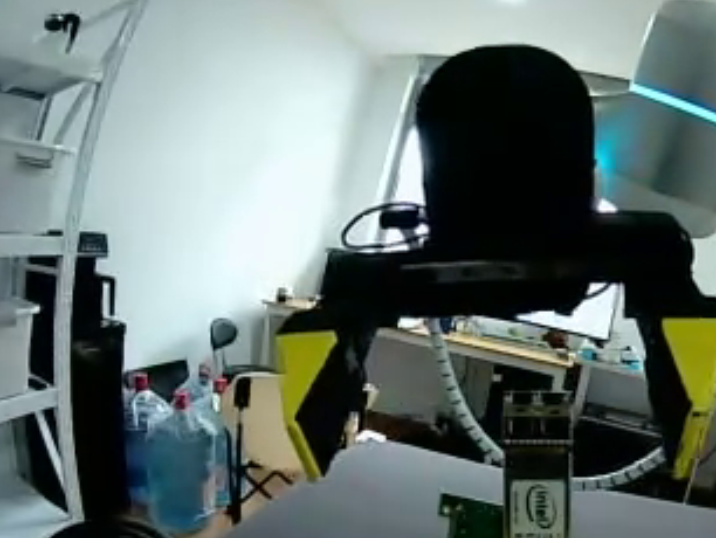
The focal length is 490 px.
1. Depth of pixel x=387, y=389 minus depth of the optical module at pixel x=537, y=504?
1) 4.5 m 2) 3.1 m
2
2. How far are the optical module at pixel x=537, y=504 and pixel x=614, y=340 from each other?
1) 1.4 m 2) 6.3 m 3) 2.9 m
3
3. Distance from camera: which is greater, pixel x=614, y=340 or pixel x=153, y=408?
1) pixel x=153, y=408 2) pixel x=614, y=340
2
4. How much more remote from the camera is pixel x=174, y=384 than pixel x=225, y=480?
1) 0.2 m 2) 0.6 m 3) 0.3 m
2
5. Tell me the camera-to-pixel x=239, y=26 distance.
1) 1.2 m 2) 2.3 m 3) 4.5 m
2
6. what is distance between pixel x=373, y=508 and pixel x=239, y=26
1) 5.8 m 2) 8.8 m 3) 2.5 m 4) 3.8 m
3
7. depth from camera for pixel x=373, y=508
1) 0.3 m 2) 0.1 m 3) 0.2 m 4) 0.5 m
4
